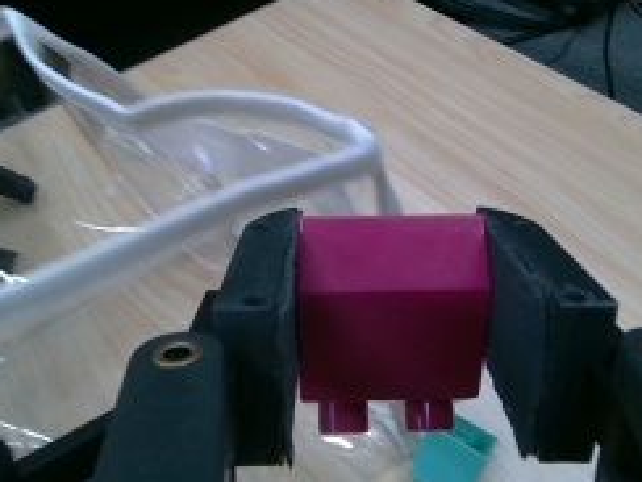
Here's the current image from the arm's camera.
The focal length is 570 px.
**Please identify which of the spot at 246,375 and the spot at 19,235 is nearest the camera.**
spot at 246,375

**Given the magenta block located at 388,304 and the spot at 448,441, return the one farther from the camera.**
spot at 448,441

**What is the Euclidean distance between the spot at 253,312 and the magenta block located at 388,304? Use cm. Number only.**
2.5

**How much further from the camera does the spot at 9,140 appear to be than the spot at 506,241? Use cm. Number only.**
42.0

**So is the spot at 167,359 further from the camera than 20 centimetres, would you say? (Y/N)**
N.

